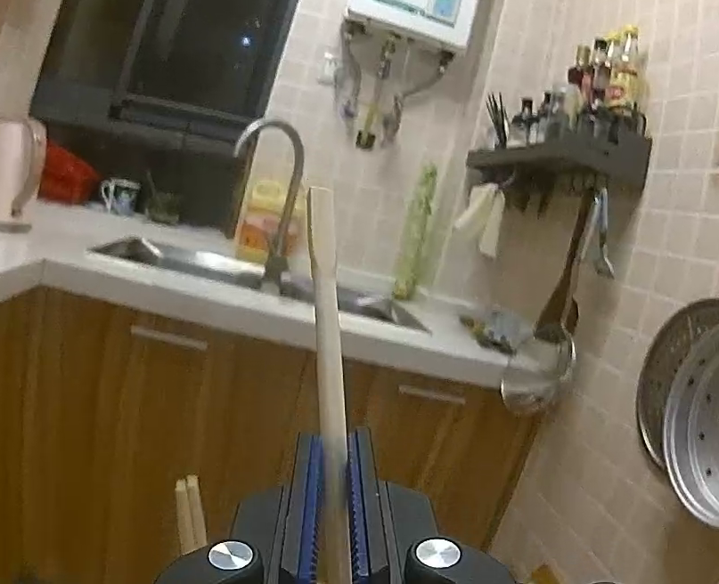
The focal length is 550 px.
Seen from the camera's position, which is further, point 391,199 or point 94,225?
point 391,199

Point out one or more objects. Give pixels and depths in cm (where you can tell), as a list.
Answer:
- long pale wooden chopstick [330, 348]: 14.1 cm
- kettle [4, 174]: 94.2 cm
- sink [239, 270]

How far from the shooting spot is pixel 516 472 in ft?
3.632

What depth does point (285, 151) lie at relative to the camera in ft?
4.688

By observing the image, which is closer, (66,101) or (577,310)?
(577,310)

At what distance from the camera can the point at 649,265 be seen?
0.873 metres

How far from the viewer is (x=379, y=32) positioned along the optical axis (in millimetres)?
1393

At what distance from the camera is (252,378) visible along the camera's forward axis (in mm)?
966

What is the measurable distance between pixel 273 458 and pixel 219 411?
0.140 metres

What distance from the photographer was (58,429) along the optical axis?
3.031ft

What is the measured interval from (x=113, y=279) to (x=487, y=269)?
94.6 cm

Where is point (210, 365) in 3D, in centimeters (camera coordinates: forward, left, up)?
(94.9, 26.5, -13.0)

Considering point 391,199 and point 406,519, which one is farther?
point 391,199

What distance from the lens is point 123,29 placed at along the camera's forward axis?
1.387 m

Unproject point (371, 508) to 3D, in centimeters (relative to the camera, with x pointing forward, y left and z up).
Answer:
(9.2, -0.2, -3.9)

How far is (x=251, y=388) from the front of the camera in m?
0.970

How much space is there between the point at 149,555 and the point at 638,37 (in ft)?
4.906

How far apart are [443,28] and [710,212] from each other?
0.899 m
